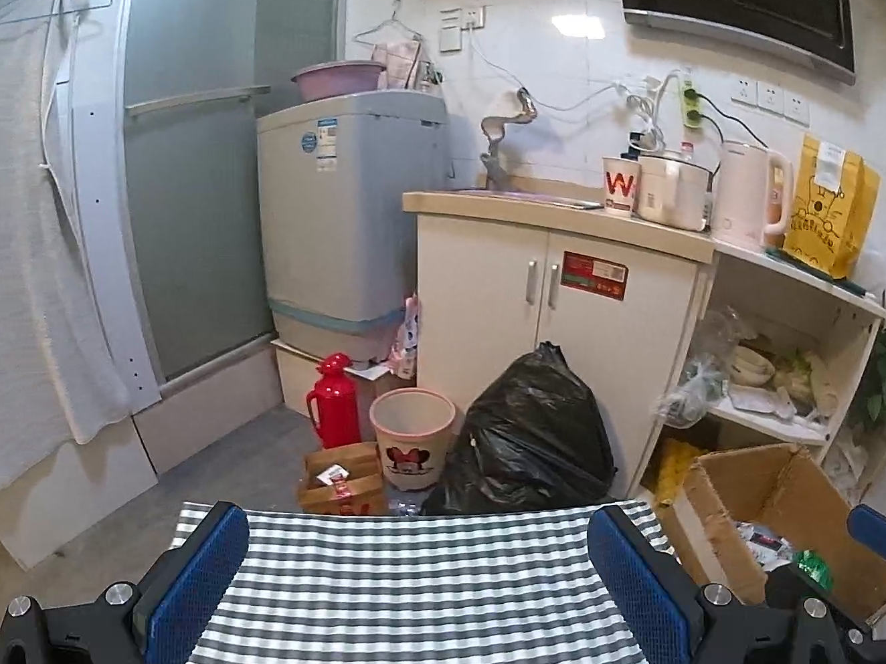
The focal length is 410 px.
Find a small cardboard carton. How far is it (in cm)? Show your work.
Pixel: (360, 493)
Edge pixels: (300, 484), (382, 478)
Span in pixels = √((382 − 300)² + (484 − 478)²) = 82 px
Actual span ≈ 18.4 cm
Depth = focal length × actual span / span in pixels = 410 × 18.4 / 82 = 92.0 cm
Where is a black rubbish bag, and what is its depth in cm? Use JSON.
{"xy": [531, 449], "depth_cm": 89.4}
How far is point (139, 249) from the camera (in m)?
0.93
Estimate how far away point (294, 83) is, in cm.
111.9
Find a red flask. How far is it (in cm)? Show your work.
Pixel: (334, 418)
Edge pixels: (307, 404), (356, 397)
Span in pixels = √((356 − 307)² + (404 − 397)²) = 49 px
Actual span ≈ 14.3 cm
Depth = focal length × actual span / span in pixels = 410 × 14.3 / 49 = 119.7 cm
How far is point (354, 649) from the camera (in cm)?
31.1
